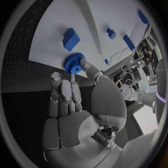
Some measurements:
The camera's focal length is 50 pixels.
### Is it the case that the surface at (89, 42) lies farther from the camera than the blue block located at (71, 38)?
Yes.

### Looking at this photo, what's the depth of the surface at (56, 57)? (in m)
Around 0.09m.

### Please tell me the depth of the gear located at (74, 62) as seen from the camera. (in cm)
The gear located at (74, 62) sits about 11cm away.

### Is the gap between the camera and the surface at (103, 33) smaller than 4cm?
No.

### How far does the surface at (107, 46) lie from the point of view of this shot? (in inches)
Roughly 4in from the viewpoint.

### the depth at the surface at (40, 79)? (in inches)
The surface at (40, 79) sits about 5in away.

